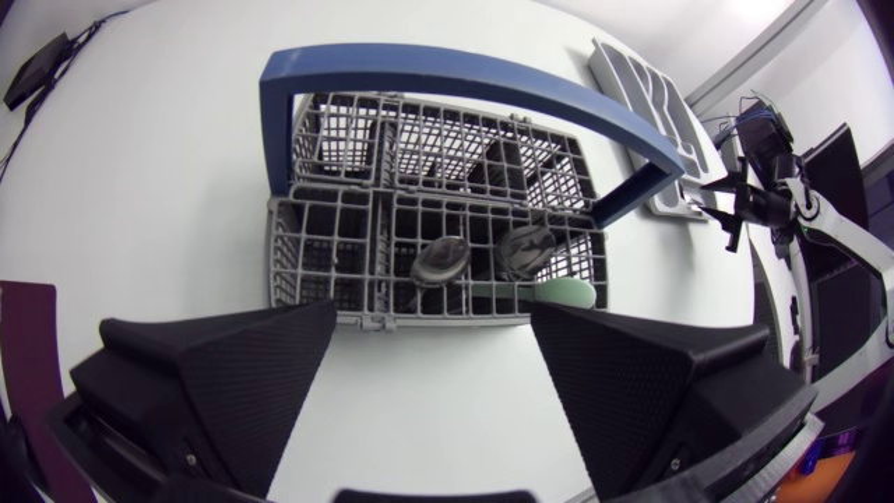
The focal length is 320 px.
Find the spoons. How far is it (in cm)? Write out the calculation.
Pixel: (444, 259)
Endpoints: (411, 276), (469, 247)
Size in pixels = √((469 - 411)² + (276 - 247)²) = 65 px
Actual size ≈ 3.2 cm
Distance from the camera = focal length · actual size / size in pixels = 320 · 3.2 / 65 = 15.8 cm
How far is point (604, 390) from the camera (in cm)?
6.3
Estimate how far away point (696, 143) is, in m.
0.501
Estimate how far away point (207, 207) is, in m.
0.253
